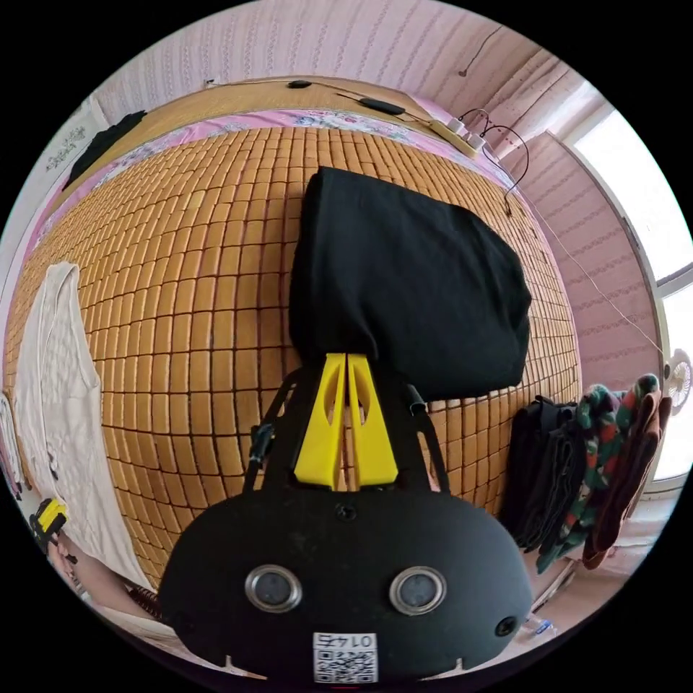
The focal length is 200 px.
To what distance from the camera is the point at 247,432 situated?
6.39 inches
